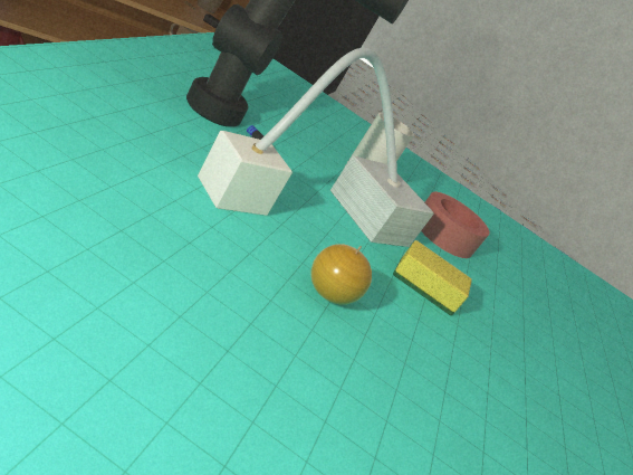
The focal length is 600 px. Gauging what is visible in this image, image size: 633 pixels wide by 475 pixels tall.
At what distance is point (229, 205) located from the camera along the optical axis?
70.6cm

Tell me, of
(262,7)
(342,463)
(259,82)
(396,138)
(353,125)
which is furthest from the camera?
(353,125)

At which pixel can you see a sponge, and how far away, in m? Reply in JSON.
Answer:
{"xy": [433, 277], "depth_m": 0.786}

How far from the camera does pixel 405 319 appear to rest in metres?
0.728

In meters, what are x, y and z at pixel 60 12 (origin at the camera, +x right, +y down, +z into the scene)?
(-0.725, -0.637, 1.675)

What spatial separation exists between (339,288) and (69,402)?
0.310 metres

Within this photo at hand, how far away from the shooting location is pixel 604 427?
0.772 metres

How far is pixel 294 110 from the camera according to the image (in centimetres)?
69.5

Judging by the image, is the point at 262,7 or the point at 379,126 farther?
the point at 379,126

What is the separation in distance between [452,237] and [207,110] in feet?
1.409

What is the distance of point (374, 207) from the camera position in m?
0.848

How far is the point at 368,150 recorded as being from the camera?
98.7 cm

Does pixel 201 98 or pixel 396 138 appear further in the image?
pixel 396 138

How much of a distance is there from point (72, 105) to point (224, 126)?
0.811 ft

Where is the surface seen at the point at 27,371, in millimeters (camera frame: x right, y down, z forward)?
(-197, 91, 400)

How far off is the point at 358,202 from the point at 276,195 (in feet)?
0.583

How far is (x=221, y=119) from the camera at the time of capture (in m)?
0.893

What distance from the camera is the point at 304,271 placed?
69.3cm
